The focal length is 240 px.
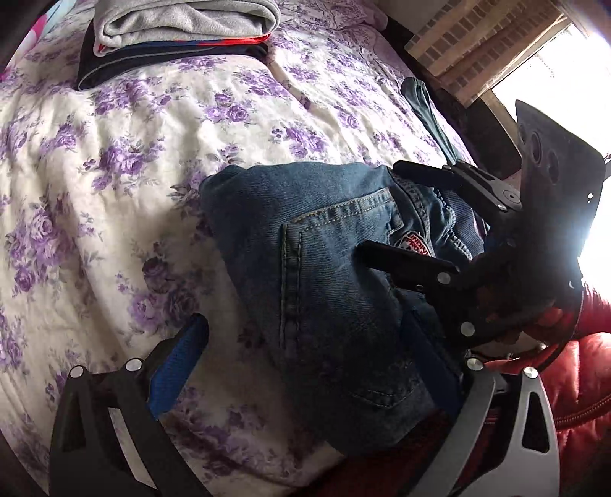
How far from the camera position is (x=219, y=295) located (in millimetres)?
120

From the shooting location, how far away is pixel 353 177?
136 mm

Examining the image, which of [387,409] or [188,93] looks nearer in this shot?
[387,409]

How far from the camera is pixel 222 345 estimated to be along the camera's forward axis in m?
0.11

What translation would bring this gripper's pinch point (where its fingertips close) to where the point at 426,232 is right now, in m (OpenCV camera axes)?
(0.094, -0.048, 0.030)

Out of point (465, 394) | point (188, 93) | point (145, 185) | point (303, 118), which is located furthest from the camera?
point (303, 118)

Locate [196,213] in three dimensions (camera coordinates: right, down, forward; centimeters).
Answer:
(-6.5, -2.3, 13.2)

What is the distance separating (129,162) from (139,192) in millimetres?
30

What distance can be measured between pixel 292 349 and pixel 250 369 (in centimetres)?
3.3

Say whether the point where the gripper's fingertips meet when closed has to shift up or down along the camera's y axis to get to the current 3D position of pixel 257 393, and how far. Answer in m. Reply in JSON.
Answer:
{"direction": "down", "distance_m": 0.042}

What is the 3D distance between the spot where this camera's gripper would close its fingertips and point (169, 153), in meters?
0.14

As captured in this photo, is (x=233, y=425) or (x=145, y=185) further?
(x=145, y=185)

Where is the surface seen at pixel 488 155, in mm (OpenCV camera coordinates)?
(717, -365, 632)

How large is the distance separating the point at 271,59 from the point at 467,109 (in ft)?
2.50

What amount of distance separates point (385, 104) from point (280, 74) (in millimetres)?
208

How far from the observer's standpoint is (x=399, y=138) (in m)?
0.30

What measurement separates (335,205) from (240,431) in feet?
0.43

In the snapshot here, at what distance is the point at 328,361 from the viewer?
9.7 centimetres

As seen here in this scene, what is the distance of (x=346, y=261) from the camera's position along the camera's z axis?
0.368 ft

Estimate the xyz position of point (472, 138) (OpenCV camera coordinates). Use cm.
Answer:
(65.5, -43.0, 65.2)

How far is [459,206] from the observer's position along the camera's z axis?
18.7 centimetres

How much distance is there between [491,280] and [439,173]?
110mm

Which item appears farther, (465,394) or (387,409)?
(387,409)

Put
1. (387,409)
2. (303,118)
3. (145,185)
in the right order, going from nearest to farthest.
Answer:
(387,409) → (145,185) → (303,118)

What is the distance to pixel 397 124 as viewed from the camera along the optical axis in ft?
1.06

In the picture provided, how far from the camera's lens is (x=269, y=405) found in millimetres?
107

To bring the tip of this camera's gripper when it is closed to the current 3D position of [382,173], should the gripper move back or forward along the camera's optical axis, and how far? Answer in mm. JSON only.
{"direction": "forward", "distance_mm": 24}
